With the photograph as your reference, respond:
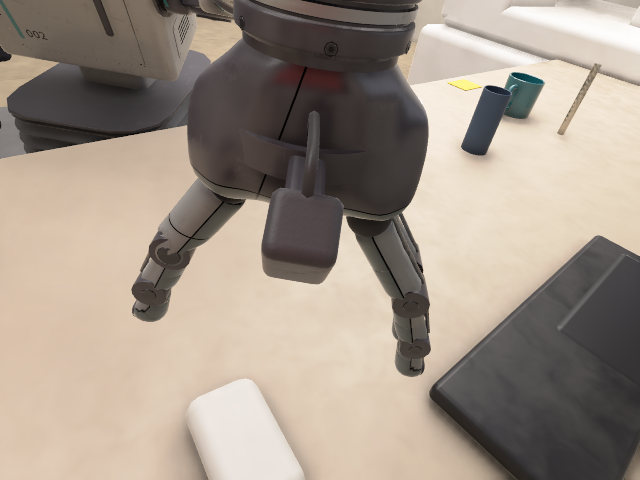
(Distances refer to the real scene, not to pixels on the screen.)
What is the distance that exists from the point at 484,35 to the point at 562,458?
212.2 centimetres

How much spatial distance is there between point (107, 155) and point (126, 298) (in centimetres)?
32.5

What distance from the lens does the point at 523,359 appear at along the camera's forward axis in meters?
0.433

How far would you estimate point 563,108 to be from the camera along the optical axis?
4.080ft

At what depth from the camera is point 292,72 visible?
0.405ft

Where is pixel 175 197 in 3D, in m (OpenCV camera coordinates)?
(-0.213, -0.063, 0.603)

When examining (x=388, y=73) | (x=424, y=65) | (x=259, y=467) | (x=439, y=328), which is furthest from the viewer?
(x=424, y=65)

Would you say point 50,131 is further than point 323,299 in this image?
Yes

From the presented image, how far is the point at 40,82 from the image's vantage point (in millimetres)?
880

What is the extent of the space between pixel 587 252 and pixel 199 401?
1.895ft

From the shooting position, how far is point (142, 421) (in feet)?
1.143

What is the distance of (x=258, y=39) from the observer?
0.123m

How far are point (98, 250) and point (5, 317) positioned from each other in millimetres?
119

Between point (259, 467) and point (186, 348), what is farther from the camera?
point (186, 348)

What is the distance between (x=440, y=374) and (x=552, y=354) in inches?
5.03

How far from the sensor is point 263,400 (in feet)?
1.158

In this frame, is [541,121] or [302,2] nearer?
[302,2]

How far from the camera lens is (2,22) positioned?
74.4 cm

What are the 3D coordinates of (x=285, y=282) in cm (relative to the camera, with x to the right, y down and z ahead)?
(-4.2, 5.2, 50.1)

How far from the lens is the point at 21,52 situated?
80.2cm

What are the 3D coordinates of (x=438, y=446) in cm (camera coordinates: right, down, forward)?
(10.7, 18.6, 36.9)

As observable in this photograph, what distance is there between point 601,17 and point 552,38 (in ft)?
1.977

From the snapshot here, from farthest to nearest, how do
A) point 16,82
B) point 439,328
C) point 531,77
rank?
1. point 16,82
2. point 531,77
3. point 439,328
